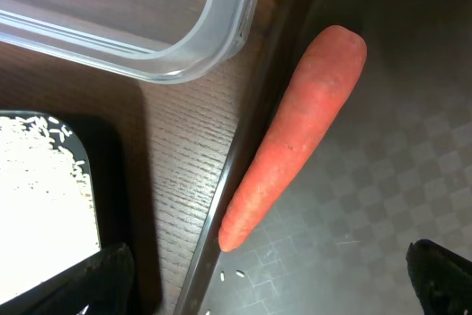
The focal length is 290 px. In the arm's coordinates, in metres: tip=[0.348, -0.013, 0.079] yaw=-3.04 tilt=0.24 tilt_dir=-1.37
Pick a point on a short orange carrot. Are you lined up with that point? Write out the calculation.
Short orange carrot: pixel (329, 67)
Where the gripper would land: (272, 190)
Gap right in the picture ≈ 0.026 m
Gap up in the picture ≈ 0.063 m
Picture right, in the arm's axes = (cos(yaw), sin(yaw)) = (cos(-3.04), sin(-3.04)) = (-0.995, -0.101)
Picture up, in the arm's axes = (-sin(yaw), cos(yaw)) = (0.101, -0.995)
Move = gap right × picture right + gap up × picture up = 0.026 × (-0.995, -0.101) + 0.063 × (0.101, -0.995) = (-0.020, -0.065) m
New position = tip + move = (0.348, -0.013) + (-0.020, -0.065) = (0.328, -0.078) m
Distance to move = √((-0.020)² + (-0.065)²) = 0.068 m
Lined up (within 0.02 m)? 0.068 ≥ 0.02, so no
